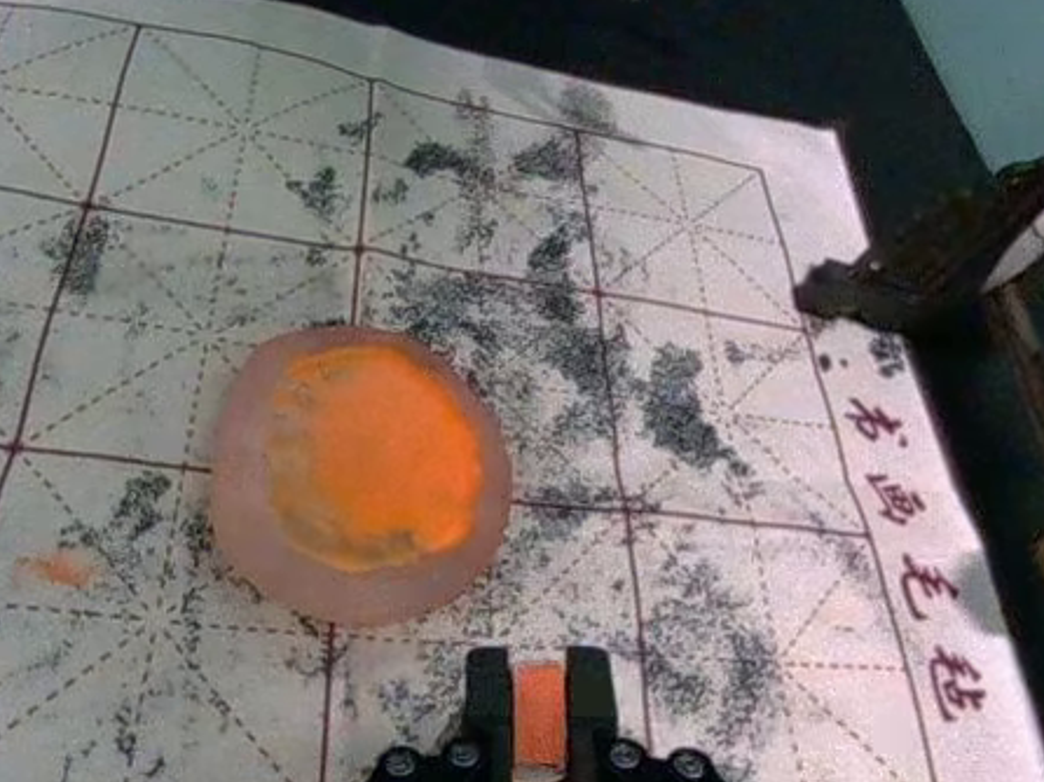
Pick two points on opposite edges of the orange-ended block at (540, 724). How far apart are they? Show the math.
Actual size ≈ 1.6 cm
Opposite edges: (540, 663), (540, 764)
Size in the image = 764 - 663 = 101 px
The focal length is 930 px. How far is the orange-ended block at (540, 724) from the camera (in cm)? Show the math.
Depth = focal length · actual size / size in the image = 930 · 1.6 / 101 = 14.7 cm
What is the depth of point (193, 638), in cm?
26.0
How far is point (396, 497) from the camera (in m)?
0.288
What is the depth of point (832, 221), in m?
0.452
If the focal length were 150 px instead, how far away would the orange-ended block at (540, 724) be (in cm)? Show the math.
Depth = focal length · actual size / size in the image = 150 · 1.6 / 101 = 2.4 cm
